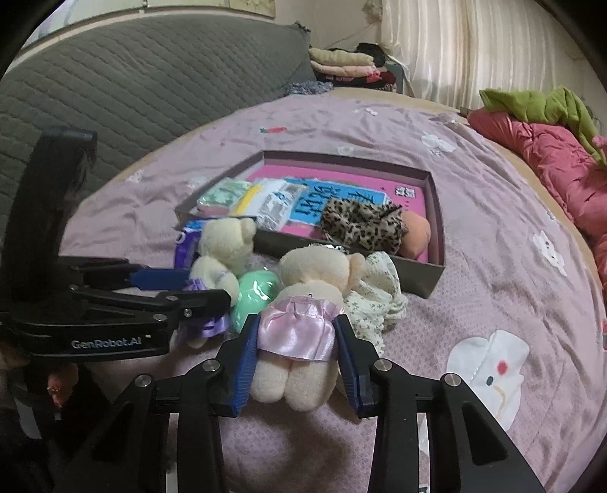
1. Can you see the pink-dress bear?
Yes.
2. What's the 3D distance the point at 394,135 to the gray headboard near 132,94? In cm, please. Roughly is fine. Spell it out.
Seventy-eight centimetres.
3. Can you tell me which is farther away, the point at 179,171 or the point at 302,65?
The point at 302,65.
